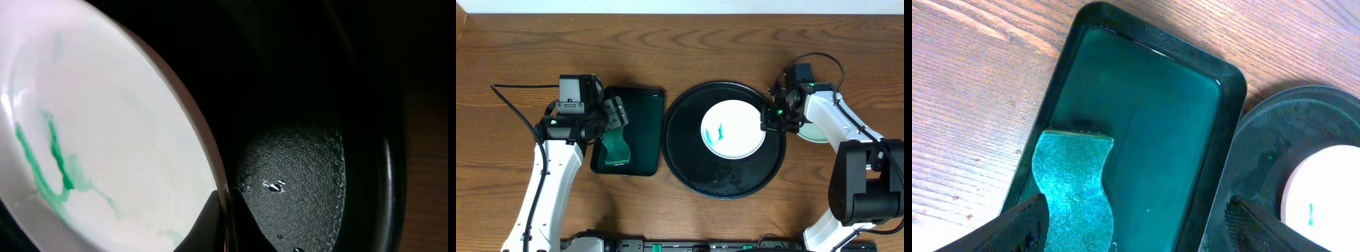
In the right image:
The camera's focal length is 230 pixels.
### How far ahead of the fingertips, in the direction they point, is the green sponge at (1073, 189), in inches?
Around 3.5 inches.

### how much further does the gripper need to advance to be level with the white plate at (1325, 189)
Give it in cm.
Around 16.9 centimetres.

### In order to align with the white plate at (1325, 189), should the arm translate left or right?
Right.

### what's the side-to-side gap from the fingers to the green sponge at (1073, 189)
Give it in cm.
Left by 5.8 centimetres.

